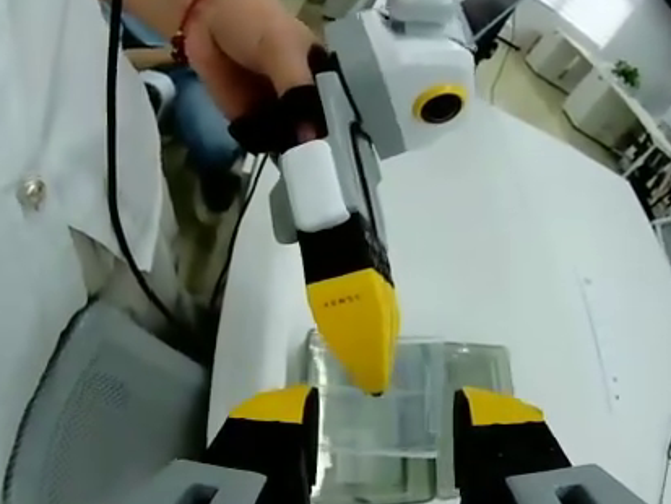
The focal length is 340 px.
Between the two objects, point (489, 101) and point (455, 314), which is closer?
point (455, 314)

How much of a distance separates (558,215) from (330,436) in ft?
1.978

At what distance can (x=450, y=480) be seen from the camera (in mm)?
264

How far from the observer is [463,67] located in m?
0.135

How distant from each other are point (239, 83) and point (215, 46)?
26 millimetres

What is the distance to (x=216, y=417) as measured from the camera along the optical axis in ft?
0.902

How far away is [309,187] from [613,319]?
67.0 cm

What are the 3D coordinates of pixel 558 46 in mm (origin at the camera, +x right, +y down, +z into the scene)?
(2736, -2635, 3107)

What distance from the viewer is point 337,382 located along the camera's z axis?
322 mm

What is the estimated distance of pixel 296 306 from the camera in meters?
0.354

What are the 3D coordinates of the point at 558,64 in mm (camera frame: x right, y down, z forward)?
(2834, -2479, 3310)

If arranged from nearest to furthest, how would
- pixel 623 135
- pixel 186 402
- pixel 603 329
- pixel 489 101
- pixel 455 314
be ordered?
pixel 186 402
pixel 455 314
pixel 603 329
pixel 489 101
pixel 623 135

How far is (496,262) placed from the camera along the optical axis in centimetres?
47.0

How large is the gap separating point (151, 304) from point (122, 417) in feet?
0.296

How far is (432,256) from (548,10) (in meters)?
5.099

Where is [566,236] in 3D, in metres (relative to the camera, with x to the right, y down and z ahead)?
(0.450, -0.027, 0.566)

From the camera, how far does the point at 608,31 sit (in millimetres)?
3051

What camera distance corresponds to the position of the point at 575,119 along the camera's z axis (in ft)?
9.504

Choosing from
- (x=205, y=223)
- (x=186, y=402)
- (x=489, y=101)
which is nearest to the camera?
(x=186, y=402)

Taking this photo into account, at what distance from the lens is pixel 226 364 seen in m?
0.302

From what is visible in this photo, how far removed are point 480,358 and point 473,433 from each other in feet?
1.006

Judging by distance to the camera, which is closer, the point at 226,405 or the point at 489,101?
the point at 226,405

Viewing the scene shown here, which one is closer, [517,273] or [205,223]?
[517,273]
